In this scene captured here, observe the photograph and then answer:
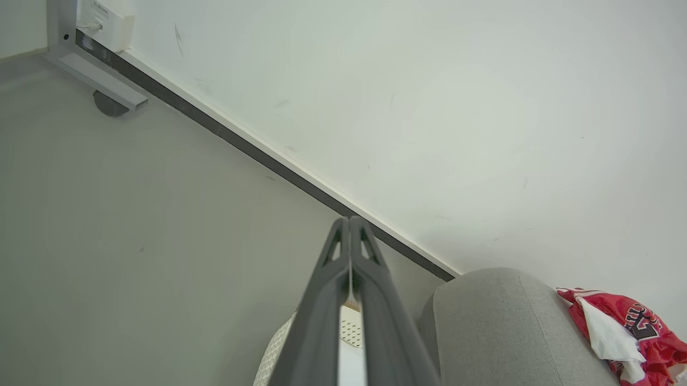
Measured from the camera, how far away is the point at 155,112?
0.643 m

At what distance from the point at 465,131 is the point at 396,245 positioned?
436 millimetres

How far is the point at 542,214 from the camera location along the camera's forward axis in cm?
75.3

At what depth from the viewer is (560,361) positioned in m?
0.441

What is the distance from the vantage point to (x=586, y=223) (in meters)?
0.748

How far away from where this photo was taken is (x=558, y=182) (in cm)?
68.1

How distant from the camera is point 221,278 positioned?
0.512 m

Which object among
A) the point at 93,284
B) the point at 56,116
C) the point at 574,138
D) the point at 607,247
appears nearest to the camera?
the point at 93,284

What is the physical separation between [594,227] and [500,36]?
2.110 feet

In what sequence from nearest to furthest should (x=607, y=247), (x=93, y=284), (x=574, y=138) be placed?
1. (x=93, y=284)
2. (x=574, y=138)
3. (x=607, y=247)

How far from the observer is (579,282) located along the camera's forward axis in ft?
2.981

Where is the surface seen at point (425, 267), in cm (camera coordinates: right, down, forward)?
(30.0, 23.6, 95.7)

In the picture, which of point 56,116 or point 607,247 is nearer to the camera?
point 56,116

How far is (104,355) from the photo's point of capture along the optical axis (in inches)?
13.84

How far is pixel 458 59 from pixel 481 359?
61.6 centimetres

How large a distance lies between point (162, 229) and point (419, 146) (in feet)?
1.987

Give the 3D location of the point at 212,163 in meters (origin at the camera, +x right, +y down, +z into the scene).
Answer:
(-0.334, -0.103, 0.663)

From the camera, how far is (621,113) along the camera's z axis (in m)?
0.558

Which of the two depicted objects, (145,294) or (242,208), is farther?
(242,208)

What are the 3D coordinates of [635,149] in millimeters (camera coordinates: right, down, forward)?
(706, -131, 599)

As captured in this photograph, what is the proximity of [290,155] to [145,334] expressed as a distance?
511mm

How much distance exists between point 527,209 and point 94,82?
1.099m

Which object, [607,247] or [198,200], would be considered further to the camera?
[607,247]
